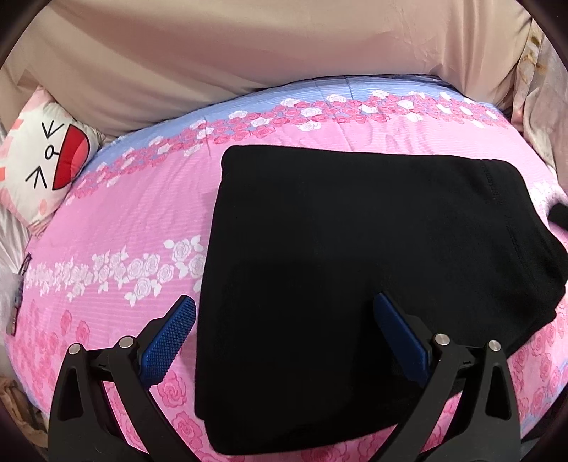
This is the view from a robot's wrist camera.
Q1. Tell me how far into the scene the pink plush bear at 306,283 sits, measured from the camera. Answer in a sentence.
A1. I can't see the pink plush bear here.

